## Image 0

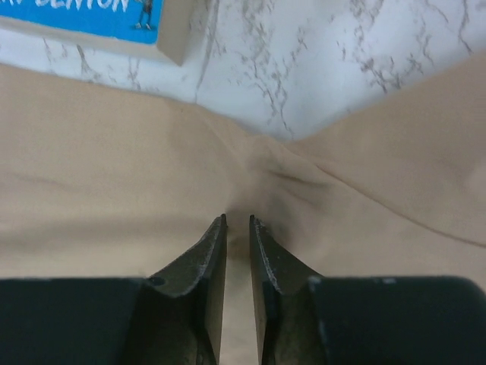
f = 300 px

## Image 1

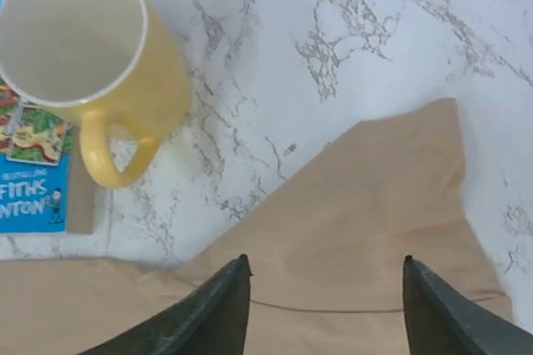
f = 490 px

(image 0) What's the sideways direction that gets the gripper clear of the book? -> right
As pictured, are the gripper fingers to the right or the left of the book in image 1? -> right
